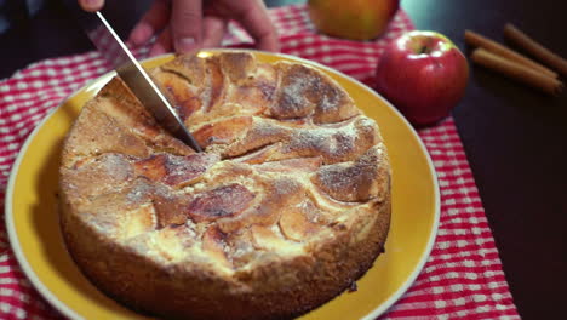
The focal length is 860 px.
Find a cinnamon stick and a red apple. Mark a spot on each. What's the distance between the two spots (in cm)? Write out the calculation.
Cinnamon stick: pixel (517, 72), depth ≈ 71.6 cm
Red apple: pixel (422, 75), depth ≈ 66.6 cm
Offset in the image plane ≈ 8.8 cm
Depth offset = 71.6 − 66.6 = 5.0 cm
Distance = √(offset in the image plane² + depth offset²) = √(8.8² + 5.0²) = 10.1 cm
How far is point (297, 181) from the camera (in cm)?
55.0
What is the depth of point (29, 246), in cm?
54.2
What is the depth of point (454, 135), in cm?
66.7
